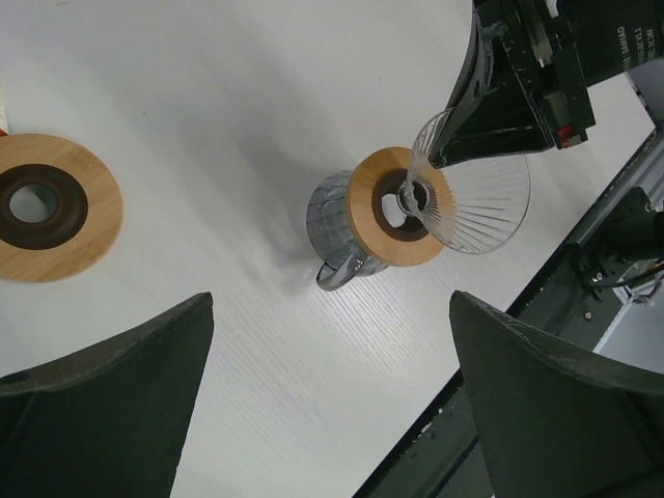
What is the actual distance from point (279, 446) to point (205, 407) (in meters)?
0.079

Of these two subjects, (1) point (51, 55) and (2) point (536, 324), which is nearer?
(1) point (51, 55)

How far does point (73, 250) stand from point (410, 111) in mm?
374

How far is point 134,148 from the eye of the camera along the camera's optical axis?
358 mm

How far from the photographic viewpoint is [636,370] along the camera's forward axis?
0.079m

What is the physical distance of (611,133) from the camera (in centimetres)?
62.0

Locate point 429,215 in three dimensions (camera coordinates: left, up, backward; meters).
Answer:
(-0.071, 0.028, -0.309)

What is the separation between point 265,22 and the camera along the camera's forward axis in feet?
1.379

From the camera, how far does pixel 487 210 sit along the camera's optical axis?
0.996 feet

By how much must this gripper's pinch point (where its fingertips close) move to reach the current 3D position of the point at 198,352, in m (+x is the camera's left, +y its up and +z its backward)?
(0.043, -0.015, 0.017)

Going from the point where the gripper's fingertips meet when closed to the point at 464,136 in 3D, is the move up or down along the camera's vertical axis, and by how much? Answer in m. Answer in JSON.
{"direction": "up", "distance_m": 0.096}

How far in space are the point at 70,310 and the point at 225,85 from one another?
247 mm

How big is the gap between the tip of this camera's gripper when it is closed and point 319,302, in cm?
25.8

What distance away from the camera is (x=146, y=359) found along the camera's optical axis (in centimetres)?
9.6

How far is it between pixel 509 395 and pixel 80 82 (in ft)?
1.332

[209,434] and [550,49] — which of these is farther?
[209,434]

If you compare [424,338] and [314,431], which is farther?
[424,338]

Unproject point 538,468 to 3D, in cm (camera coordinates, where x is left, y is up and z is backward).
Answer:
(-4.4, -4.6, -8.6)

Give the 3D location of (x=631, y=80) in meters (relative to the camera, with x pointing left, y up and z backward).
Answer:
(-0.498, 0.290, -0.676)

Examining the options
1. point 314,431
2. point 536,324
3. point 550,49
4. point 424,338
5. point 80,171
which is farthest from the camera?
point 536,324

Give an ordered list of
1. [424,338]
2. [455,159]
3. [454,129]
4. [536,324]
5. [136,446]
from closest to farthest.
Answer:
[136,446]
[454,129]
[455,159]
[424,338]
[536,324]

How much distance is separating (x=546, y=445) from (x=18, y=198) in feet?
1.263

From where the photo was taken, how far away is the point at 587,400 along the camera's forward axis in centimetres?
6.9

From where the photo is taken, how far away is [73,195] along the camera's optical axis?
0.324 metres

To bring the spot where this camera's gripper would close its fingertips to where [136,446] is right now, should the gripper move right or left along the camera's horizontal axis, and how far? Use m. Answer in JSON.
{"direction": "left", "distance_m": 0.044}

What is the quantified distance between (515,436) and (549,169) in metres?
0.549

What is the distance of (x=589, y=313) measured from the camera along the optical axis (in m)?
0.546
